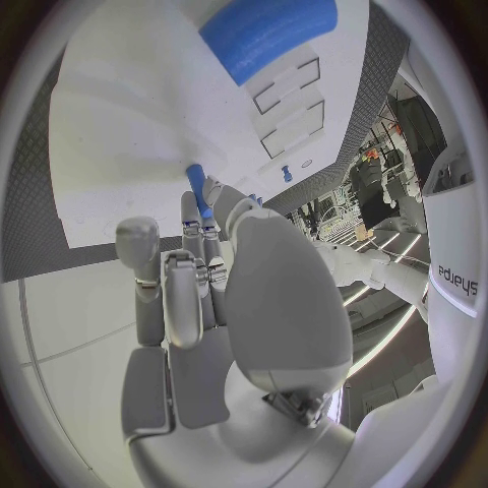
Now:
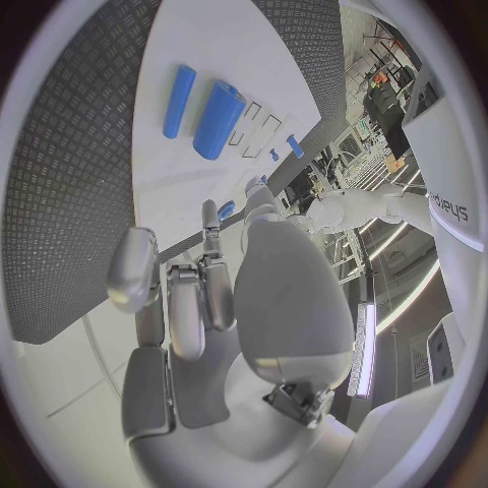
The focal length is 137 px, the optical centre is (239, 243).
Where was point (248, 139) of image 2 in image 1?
[283, 117]
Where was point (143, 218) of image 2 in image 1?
[65, 165]
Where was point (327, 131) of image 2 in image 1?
[329, 181]
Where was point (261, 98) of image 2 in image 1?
[321, 73]
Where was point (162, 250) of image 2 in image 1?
[99, 244]
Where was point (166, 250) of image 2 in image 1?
[106, 246]
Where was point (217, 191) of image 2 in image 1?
hidden
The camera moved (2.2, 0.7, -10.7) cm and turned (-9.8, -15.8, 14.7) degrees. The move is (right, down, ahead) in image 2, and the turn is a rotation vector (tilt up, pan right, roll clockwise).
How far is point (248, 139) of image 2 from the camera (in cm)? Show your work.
In image 1: (283, 117)
Lens distortion: too large to triangulate
Depth ≈ 17.6 cm
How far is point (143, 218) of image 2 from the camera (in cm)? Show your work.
In image 1: (65, 165)
Lens distortion: too large to triangulate
Depth ≈ 18.1 cm
